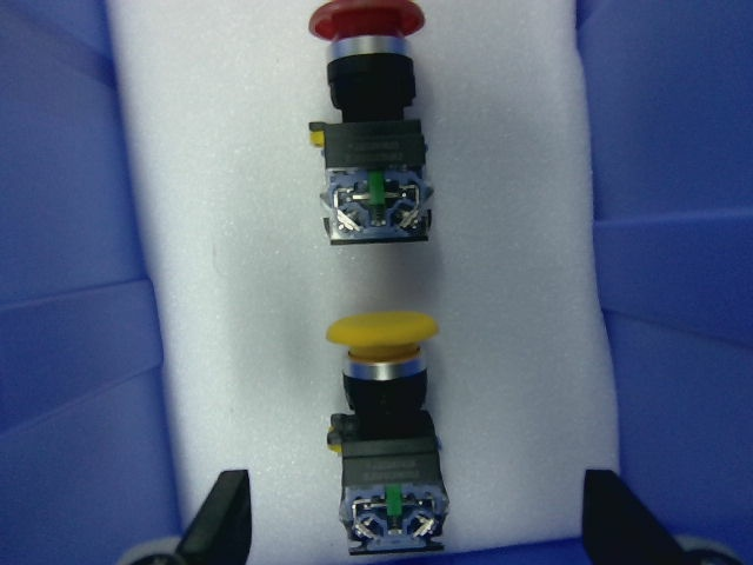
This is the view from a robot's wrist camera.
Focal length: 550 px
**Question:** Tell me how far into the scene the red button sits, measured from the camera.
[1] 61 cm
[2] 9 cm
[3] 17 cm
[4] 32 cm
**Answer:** [3] 17 cm

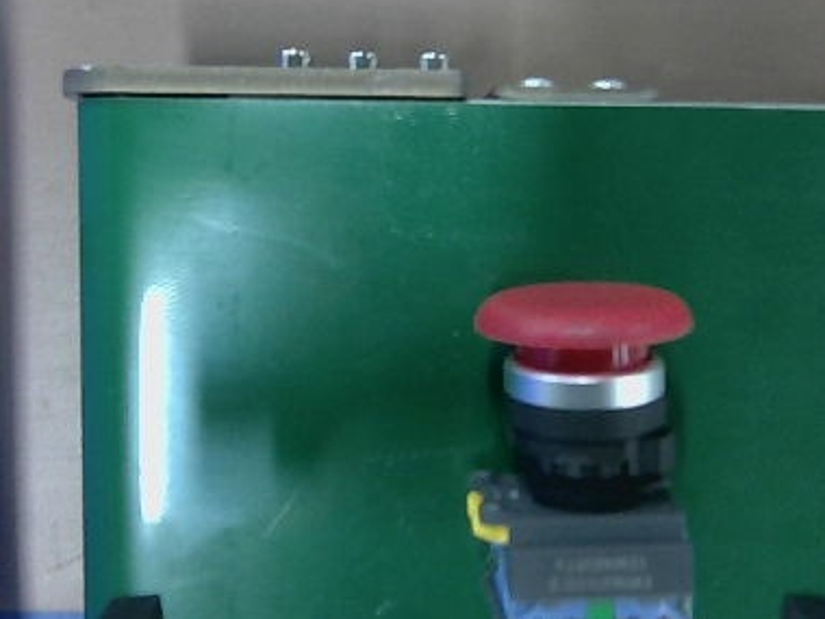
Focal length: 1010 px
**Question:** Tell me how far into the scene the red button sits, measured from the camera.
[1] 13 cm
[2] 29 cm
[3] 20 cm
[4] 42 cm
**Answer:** [3] 20 cm

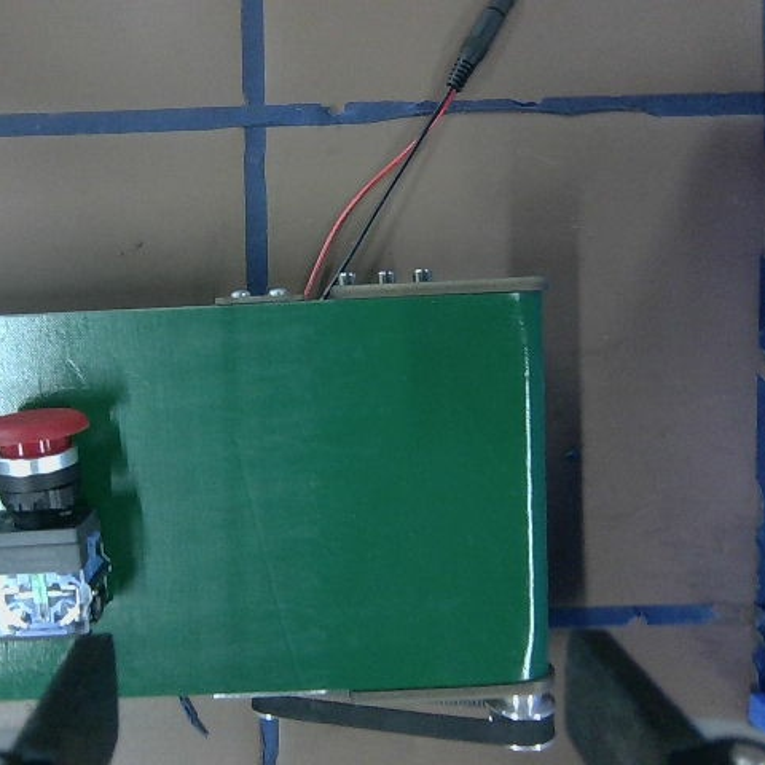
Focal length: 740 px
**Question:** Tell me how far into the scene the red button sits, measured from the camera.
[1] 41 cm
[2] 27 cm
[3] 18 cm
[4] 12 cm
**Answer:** [2] 27 cm

